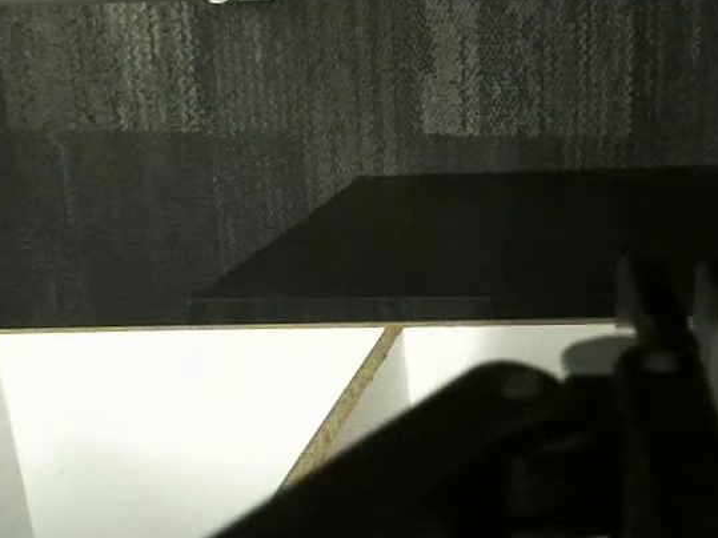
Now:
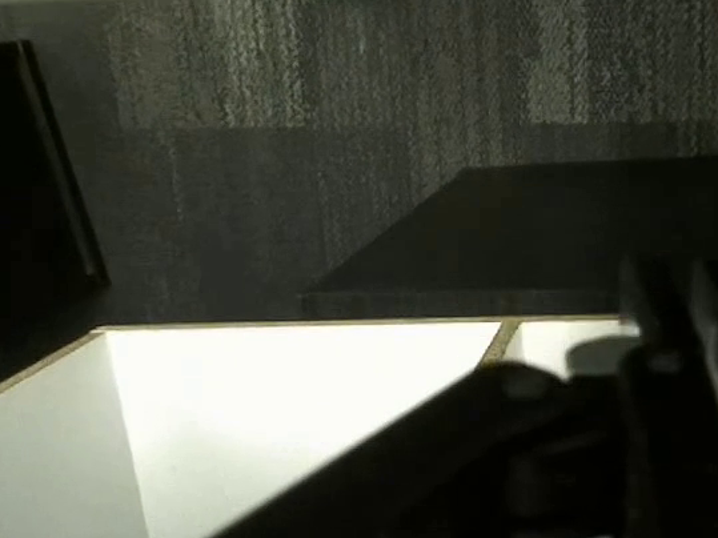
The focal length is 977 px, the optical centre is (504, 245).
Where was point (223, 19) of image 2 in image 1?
[117, 22]
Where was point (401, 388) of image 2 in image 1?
[289, 390]
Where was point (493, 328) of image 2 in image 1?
[377, 333]
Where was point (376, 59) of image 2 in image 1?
[272, 67]
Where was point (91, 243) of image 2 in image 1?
out of view
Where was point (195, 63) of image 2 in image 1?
[87, 65]
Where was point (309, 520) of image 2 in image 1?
on the gripper
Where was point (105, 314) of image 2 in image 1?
out of view
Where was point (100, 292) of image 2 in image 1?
out of view
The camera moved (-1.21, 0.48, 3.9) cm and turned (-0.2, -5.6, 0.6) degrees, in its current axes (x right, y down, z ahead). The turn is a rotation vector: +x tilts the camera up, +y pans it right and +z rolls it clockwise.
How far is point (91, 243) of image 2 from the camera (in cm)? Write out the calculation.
In image 1: out of view, so can't triangulate
Depth by eye ≈ 123.1 cm
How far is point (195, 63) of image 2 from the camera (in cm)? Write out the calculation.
In image 1: (87, 65)
Lens distortion: small
Corrected for the turn = (87, 65) rotated by (0.2, 5.6, -0.6) degrees = (194, 72)
Shift in y = 72 - 63 = 9 px, too small to triangulate
Depth by eye ≈ 114.9 cm
